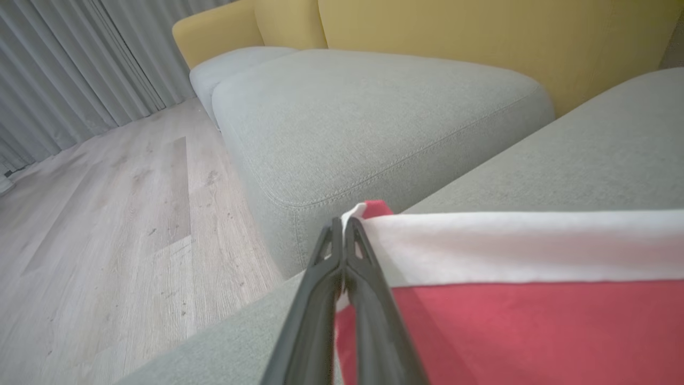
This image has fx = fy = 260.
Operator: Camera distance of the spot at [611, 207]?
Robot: 17.1 centimeters
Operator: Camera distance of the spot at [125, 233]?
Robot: 103.2 centimeters
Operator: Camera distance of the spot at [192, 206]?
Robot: 107.0 centimeters
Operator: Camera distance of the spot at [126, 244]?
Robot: 97.2 centimeters
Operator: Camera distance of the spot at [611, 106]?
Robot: 29.1 centimeters
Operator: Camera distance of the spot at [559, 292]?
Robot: 14.7 centimeters
